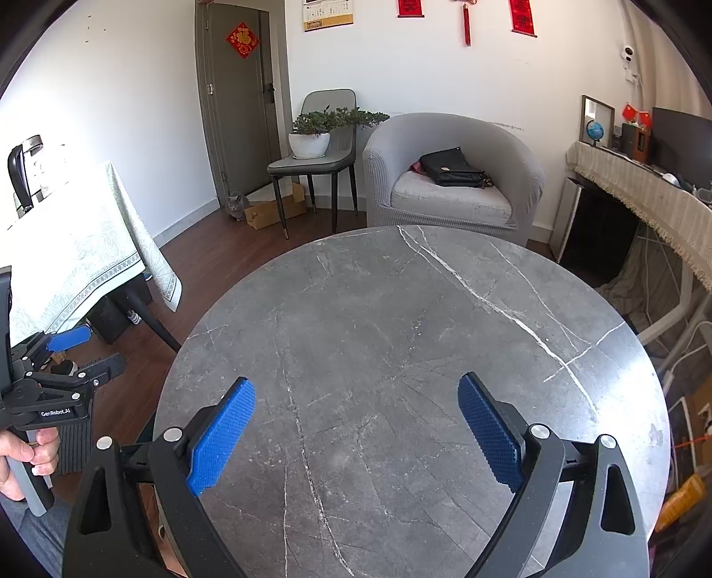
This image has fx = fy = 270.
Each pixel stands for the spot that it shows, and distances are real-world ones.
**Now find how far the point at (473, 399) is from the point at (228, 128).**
2595 mm

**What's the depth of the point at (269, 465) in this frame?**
141 mm

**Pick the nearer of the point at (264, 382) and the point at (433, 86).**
the point at (264, 382)

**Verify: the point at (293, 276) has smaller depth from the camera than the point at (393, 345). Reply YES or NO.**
NO

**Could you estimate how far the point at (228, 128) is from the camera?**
1845 mm

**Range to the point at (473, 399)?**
88 mm

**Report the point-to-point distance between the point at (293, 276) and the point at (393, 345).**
141 mm

